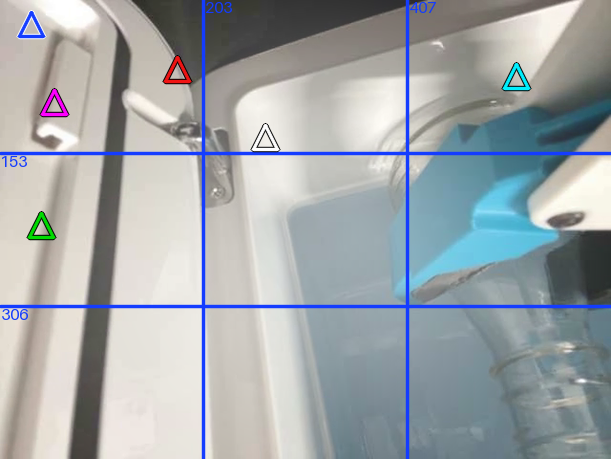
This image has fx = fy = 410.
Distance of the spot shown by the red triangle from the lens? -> I'd say 0.152 meters.
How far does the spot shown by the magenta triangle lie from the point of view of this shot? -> Around 0.101 meters.
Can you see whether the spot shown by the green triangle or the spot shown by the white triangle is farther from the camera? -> That would be the spot shown by the white triangle.
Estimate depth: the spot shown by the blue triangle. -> I'd estimate 0.110 meters.
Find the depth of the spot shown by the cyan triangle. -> Somewhere near 0.184 meters.
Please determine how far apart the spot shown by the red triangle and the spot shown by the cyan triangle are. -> 0.142 meters or so.
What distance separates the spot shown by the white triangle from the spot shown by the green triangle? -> It comes to 0.109 meters.
